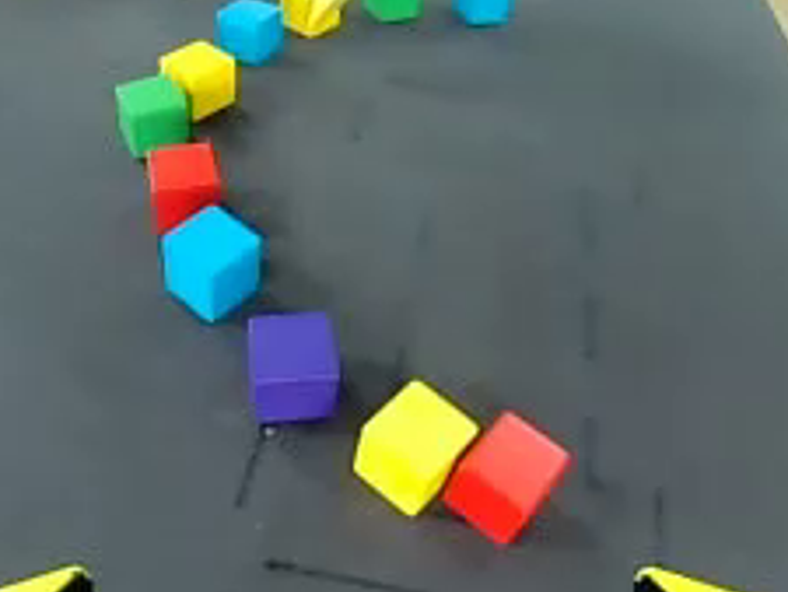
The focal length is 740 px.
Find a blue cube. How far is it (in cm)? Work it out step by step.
Location: (208, 250)
Endpoints: (177, 296), (247, 227)
Size in the image = sqrt((247 - 177)**2 + (296 - 227)**2) = 98 px
Physical size ~ 4.1 cm
Distance from the camera = focal length * physical size / size in the image = 740 * 4.1 / 98 = 31.0 cm
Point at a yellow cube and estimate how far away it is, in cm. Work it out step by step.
Location: (411, 443)
Endpoints: (376, 493), (445, 400)
Size in the image = sqrt((445 - 376)**2 + (493 - 400)**2) = 116 px
Physical size ~ 4.2 cm
Distance from the camera = focal length * physical size / size in the image = 740 * 4.2 / 116 = 26.8 cm
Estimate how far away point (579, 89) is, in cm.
46.5
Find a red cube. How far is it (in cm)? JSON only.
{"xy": [495, 488], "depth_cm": 24.3}
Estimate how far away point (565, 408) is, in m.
0.304
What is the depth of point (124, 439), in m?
0.266
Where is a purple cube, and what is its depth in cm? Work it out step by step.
Location: (292, 345)
Endpoints: (294, 317), (294, 422)
Size in the image = 422 - 317 = 105 px
Physical size ~ 3.9 cm
Distance from the camera = focal length * physical size / size in the image = 740 * 3.9 / 105 = 27.5 cm
